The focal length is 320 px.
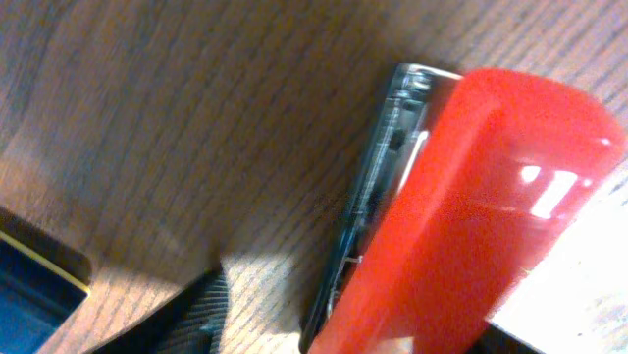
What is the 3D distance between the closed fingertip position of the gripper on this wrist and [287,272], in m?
0.009

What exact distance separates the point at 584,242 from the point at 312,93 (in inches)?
3.49

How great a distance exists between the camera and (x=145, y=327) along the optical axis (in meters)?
0.06

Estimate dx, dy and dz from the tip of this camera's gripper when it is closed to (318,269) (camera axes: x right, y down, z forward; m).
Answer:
(0.002, -0.007, 0.001)

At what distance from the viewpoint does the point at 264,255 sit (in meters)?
0.09

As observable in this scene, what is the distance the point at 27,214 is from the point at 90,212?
1.8 cm

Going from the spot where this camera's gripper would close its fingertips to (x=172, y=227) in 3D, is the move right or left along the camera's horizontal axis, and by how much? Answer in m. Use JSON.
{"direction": "left", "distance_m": 0.039}

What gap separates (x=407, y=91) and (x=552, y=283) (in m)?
0.08

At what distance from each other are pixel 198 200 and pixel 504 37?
8.4cm

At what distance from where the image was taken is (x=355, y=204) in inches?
3.35

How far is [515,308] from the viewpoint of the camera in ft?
0.33

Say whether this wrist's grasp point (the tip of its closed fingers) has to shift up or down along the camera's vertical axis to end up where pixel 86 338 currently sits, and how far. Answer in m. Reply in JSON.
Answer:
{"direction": "down", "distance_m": 0.022}

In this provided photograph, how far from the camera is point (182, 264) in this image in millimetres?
95

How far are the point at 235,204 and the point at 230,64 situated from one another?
3.6cm

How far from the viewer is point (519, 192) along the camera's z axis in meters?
0.06

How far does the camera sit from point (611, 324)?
4.10 inches

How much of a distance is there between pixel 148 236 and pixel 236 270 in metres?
0.03

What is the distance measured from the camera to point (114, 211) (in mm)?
88

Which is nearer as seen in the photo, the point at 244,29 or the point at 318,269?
the point at 244,29

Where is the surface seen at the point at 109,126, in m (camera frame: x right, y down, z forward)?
(-0.050, -0.012, 0.078)

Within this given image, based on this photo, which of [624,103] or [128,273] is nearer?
[624,103]

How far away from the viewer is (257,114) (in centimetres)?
7.7

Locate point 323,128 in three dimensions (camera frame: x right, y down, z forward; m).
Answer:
(0.003, -0.012, 0.078)

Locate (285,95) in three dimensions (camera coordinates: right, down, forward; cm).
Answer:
(-0.6, -1.9, 7.5)
